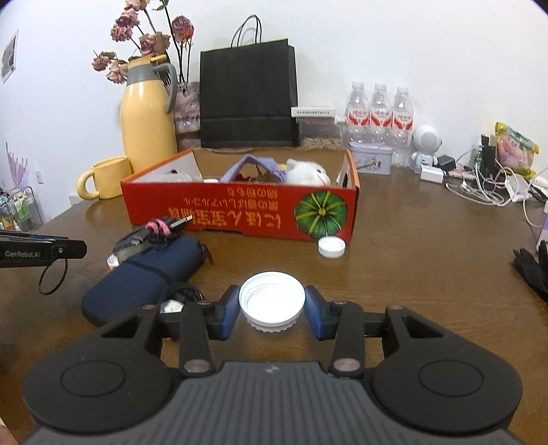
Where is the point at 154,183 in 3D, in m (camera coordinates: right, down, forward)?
(-0.155, -0.060, 0.306)

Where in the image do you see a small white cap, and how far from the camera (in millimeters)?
(331,247), 271 millimeters

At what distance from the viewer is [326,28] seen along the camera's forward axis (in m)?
0.528

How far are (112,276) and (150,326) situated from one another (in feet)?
0.572

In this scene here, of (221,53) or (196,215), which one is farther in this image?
(221,53)

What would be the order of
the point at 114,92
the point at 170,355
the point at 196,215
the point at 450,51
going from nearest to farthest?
the point at 170,355, the point at 196,215, the point at 450,51, the point at 114,92

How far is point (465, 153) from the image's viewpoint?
58.0cm

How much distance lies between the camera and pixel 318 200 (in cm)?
27.2

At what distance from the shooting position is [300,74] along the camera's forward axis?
0.612m

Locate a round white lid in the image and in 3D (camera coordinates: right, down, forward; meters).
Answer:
(272, 300), at (0.000, 0.038, 0.135)

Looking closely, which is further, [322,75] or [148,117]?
[322,75]

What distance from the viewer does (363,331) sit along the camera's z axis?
0.237ft

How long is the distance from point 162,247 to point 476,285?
0.338 meters

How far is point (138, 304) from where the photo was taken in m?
0.180

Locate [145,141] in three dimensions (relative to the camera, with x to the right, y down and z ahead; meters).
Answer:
(-0.298, -0.204, 0.516)

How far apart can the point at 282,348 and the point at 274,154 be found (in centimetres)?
38.6

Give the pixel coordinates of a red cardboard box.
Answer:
(240, 209)

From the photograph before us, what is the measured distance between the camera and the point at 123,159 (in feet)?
1.713

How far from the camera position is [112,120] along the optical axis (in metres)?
0.804

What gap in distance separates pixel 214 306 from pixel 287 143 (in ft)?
1.837

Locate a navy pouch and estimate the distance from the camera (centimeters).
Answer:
[137,284], 19.7 centimeters
